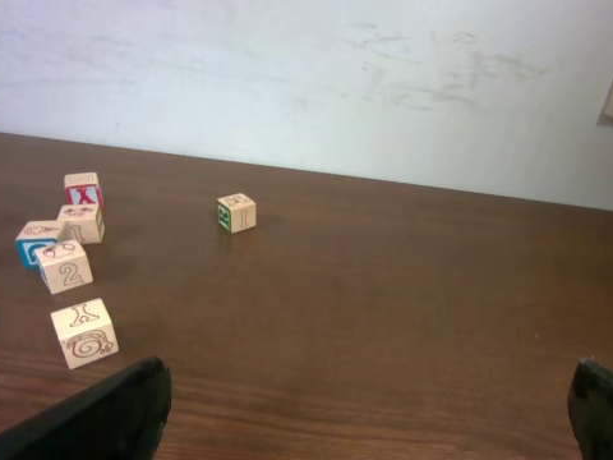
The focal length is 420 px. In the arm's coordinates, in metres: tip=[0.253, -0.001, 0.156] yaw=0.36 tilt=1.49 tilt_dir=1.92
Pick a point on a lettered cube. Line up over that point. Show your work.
Lettered cube: at (83, 326)
Going straight down, the gripper lands: below the picture
Error right in the picture ≈ -0.174 m
Error up in the picture ≈ 0.139 m
Picture right, in the arm's axes = (cos(yaw), sin(yaw)) = (cos(0.36), sin(0.36)) = (0.936, 0.352)
Picture up, in the arm's axes = (-sin(yaw), cos(yaw)) = (-0.352, 0.936)
Move = error right · picture right + error up · picture up = -0.174 · (0.936, 0.352) + 0.139 · (-0.352, 0.936) = (-0.212, 0.069) m
New position = tip + move = (0.253, -0.001) + (-0.212, 0.069) = (0.041, 0.068) m
Distance to move = √((-0.212)² + 0.069²) = 0.223 m
Lined up before the move (within 0.02 m)? 0.223 ≥ 0.02, so no
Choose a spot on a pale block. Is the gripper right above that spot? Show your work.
Pale block: at (236, 206)
Going straight down, the gripper lands: below the picture
Error right in the picture ≈ -0.125 m
Error up in the picture ≈ 0.328 m
Picture right, in the arm's axes = (cos(yaw), sin(yaw)) = (cos(0.36), sin(0.36)) = (0.936, 0.352)
Picture up, in the arm's axes = (-sin(yaw), cos(yaw)) = (-0.352, 0.936)
Move = error right · picture right + error up · picture up = -0.125 · (0.936, 0.352) + 0.328 · (-0.352, 0.936) = (-0.232, 0.263) m
New position = tip + move = (0.253, -0.001) + (-0.232, 0.263) = (0.021, 0.262) m
Distance to move = √((-0.232)² + 0.263²) = 0.351 m
Lined up (within 0.02 m)? 0.351 ≥ 0.02, so no
